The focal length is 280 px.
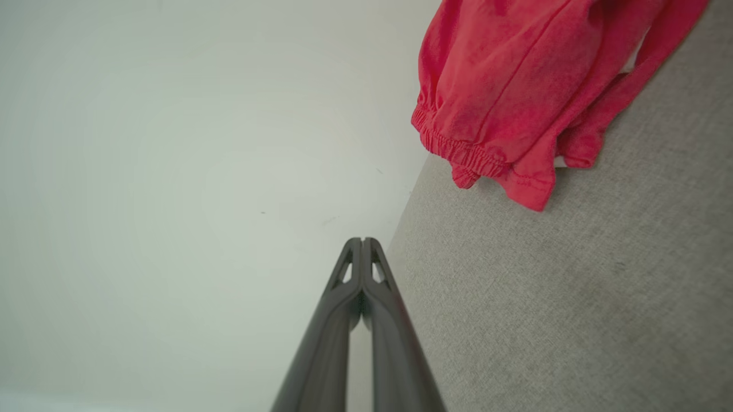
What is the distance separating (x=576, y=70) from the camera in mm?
122

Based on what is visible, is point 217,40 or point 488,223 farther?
point 217,40

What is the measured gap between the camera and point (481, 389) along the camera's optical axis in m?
0.17

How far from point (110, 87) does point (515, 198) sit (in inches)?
28.53

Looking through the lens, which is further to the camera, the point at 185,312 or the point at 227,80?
the point at 185,312

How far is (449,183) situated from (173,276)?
775 mm

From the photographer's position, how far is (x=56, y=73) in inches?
19.72

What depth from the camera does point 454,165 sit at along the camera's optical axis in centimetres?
20.8

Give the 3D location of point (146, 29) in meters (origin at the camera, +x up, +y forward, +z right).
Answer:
(0.325, 0.486, -0.397)

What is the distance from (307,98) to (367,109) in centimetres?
12.4

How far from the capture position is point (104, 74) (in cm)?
51.2

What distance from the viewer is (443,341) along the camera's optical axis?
0.22 meters

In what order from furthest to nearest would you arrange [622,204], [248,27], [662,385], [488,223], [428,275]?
1. [248,27]
2. [428,275]
3. [488,223]
4. [622,204]
5. [662,385]

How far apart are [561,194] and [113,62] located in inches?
28.84

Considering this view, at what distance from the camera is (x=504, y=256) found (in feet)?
0.60

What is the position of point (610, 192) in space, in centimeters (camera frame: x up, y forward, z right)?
(0.7, 13.1, 11.8)

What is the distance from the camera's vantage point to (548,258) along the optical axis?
153 millimetres

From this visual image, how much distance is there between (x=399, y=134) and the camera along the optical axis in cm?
61.0

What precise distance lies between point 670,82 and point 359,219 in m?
0.61

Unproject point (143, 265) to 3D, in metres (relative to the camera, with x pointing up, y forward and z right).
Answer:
(-0.150, 0.714, -0.576)

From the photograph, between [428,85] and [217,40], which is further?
[217,40]

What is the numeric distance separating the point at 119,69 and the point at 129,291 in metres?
0.58

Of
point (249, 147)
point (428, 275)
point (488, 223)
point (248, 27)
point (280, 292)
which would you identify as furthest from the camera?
point (280, 292)
